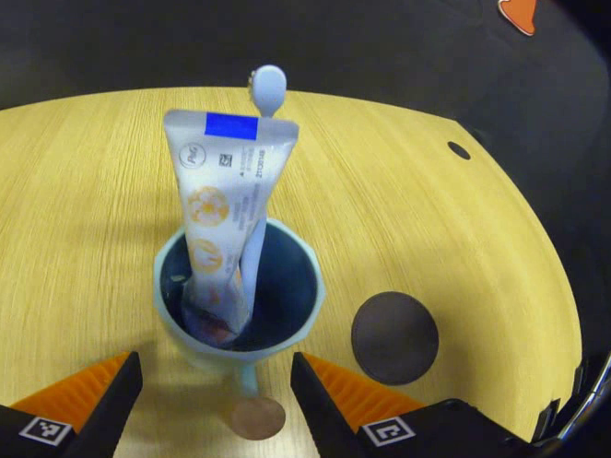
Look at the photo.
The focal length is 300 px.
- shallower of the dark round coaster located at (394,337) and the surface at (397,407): The surface at (397,407)
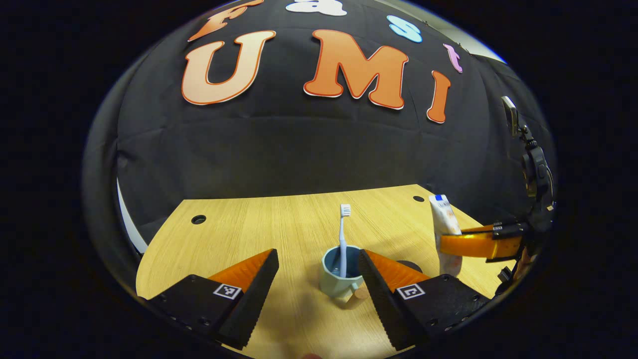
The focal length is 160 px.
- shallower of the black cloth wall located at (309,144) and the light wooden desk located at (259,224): The light wooden desk
